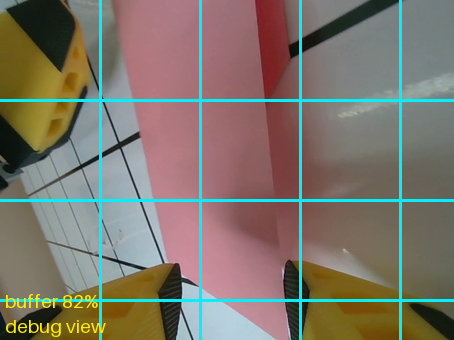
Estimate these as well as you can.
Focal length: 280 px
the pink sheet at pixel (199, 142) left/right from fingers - Left 1.5 centimeters
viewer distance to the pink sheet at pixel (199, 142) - 12.9 centimeters
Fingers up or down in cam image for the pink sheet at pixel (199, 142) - Up
